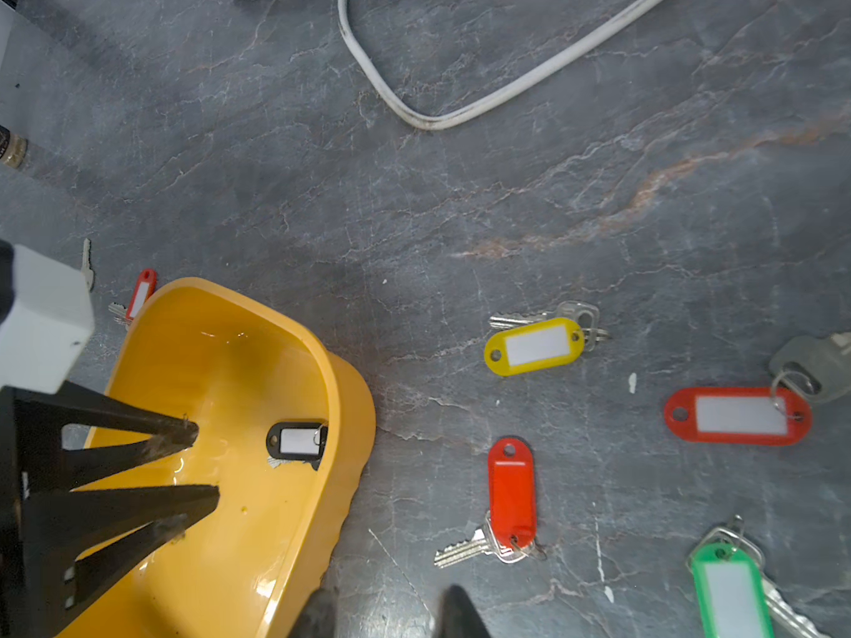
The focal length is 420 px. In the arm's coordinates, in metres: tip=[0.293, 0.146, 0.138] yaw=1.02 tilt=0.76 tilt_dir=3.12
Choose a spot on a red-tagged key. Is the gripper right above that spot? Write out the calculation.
Red-tagged key: at (509, 461)
Going straight down, the gripper lands at: (501, 511)
Offset right in the picture ≈ 0.005 m
Offset up in the picture ≈ 0.023 m
Picture right, in the arm's axes = (cos(yaw), sin(yaw)) = (cos(1.02), sin(1.02)) = (0.523, 0.852)
Picture up, in the arm's axes = (-sin(yaw), cos(yaw)) = (-0.852, 0.523)
Move = offset right × picture right + offset up × picture up = 0.005 × (0.523, 0.852) + 0.023 × (-0.852, 0.523) = (-0.017, 0.016) m
New position = tip + move = (0.293, 0.146) + (-0.017, 0.016) = (0.276, 0.162) m
Length of the move = √((-0.017)² + 0.016²) = 0.023 m
Lined up (within 0.02 m)? 0.023 ≥ 0.02, so no
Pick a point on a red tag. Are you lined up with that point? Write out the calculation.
Red tag: at (709, 414)
Going straight down, the gripper lands at: (501, 511)
Offset right in the picture ≈ 0.089 m
Offset up in the picture ≈ 0.044 m
Picture right, in the arm's axes = (cos(yaw), sin(yaw)) = (cos(1.02), sin(1.02)) = (0.523, 0.852)
Picture up, in the arm's axes = (-sin(yaw), cos(yaw)) = (-0.852, 0.523)
Move = offset right × picture right + offset up × picture up = 0.089 × (0.523, 0.852) + 0.044 × (-0.852, 0.523) = (0.009, 0.099) m
New position = tip + move = (0.293, 0.146) + (0.009, 0.099) = (0.302, 0.245) m
Length of the move = √(0.009² + 0.099²) = 0.099 m
Lined up (within 0.02 m)? 0.099 ≥ 0.02, so no
